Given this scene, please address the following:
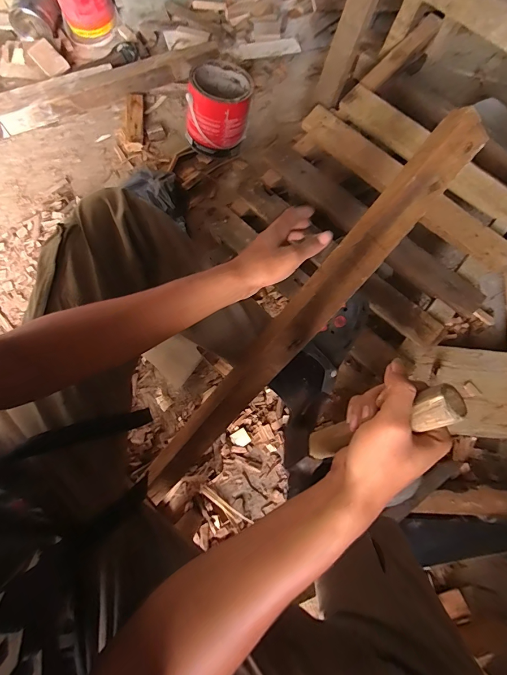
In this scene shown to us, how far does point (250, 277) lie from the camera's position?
394 millimetres

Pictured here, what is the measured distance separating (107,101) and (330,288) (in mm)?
884

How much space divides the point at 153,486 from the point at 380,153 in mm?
784

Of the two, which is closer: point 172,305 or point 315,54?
point 172,305

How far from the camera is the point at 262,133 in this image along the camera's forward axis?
3.120ft

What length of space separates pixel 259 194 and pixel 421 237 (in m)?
0.41

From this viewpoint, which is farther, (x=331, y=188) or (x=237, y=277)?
(x=331, y=188)

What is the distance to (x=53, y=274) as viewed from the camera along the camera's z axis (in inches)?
17.42

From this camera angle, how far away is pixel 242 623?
292mm

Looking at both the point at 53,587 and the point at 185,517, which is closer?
the point at 53,587

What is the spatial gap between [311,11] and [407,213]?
3.157 ft

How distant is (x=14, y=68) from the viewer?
950mm

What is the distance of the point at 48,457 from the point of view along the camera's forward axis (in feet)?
1.29

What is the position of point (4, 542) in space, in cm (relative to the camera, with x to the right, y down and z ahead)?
(-19.2, 15.7, 27.5)

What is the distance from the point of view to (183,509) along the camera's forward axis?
70.7cm

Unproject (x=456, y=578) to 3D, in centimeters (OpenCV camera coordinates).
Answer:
(38.5, 45.5, 70.6)

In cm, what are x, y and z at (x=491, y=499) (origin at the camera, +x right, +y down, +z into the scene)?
(46.7, 31.5, 72.5)

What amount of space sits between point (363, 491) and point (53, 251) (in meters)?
0.44

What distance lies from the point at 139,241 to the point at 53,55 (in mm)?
881

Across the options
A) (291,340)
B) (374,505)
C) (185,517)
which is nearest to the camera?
(374,505)

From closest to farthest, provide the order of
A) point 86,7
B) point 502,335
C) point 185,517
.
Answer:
point 185,517 < point 502,335 < point 86,7

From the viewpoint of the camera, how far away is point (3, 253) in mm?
826

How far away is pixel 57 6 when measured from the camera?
3.066 ft
